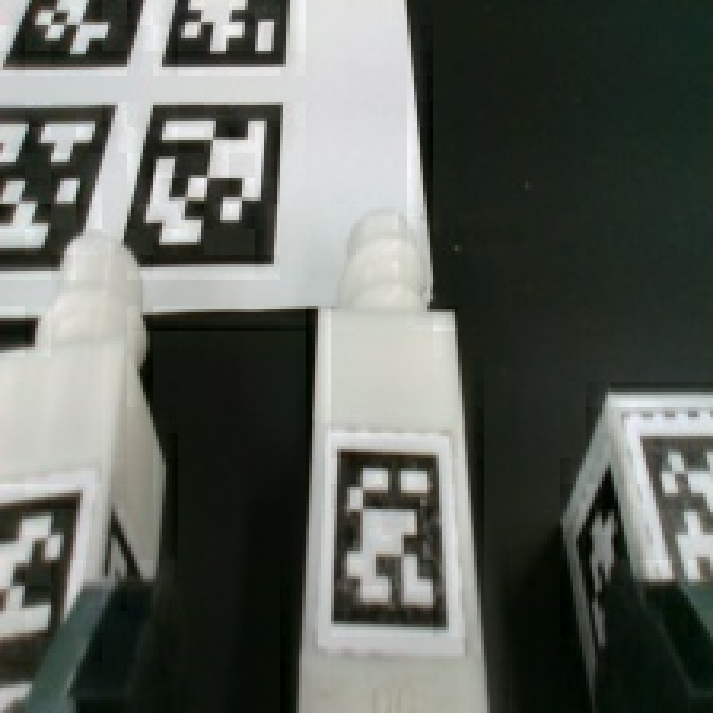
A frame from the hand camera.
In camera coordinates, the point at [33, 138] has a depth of 18 centimeters.
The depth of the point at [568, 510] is 12 centimeters.
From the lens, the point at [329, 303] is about 15 centimeters away.
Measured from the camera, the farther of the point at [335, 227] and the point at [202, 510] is the point at [335, 227].
